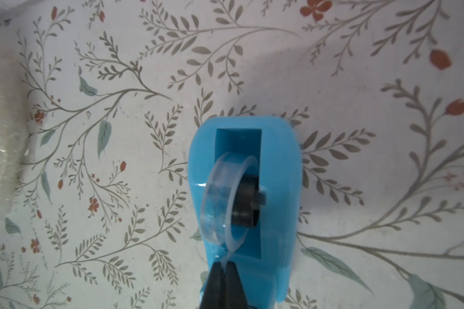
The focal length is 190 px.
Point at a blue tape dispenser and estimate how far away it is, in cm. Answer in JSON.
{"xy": [246, 156], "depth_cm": 8.6}
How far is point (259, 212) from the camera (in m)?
0.090
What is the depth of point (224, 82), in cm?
12.8
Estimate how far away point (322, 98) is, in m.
0.110
